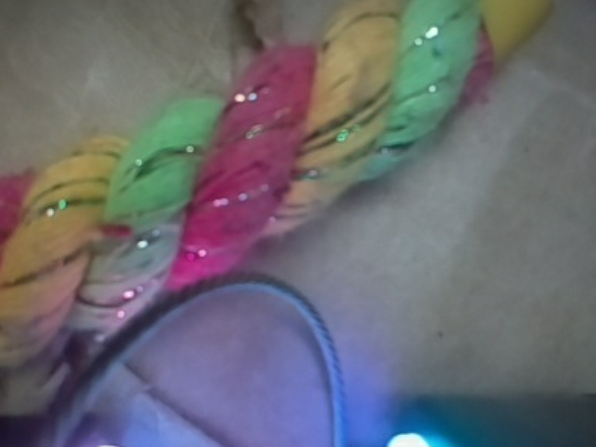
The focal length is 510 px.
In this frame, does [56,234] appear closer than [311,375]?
Yes

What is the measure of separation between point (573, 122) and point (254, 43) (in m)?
0.042

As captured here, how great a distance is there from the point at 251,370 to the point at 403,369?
0.063 ft

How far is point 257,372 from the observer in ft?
0.203

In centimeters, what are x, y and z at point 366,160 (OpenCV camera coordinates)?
(0.7, -0.6, 5.1)

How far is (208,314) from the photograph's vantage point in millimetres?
61

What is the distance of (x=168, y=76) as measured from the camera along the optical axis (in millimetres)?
61

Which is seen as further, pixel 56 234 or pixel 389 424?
pixel 389 424

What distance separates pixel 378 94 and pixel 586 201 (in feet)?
0.121

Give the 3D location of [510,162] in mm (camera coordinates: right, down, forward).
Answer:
(27, -8, 68)

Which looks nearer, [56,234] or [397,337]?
[56,234]

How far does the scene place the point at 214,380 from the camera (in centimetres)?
6.1

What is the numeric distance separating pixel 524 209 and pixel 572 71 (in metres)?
0.019

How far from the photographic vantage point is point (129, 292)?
4.4cm

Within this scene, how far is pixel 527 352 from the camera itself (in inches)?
2.63

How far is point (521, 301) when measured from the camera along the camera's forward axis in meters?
0.067

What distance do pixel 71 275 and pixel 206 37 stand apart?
34 millimetres

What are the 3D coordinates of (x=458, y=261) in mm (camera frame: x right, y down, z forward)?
(20, 5, 66)

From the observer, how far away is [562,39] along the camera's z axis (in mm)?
68

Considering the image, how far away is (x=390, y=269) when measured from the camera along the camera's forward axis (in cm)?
6.5

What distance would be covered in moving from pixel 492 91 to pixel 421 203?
0.017 m
